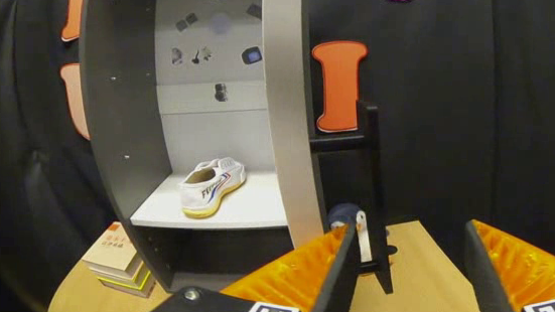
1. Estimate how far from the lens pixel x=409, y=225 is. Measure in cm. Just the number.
93.4
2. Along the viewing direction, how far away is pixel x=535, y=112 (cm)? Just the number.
84.0
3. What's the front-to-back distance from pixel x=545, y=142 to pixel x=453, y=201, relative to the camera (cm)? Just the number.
30.6
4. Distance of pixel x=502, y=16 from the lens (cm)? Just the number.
86.0
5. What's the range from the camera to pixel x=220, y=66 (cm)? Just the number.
74.2
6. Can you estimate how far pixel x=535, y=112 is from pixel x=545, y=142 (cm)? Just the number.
12.8
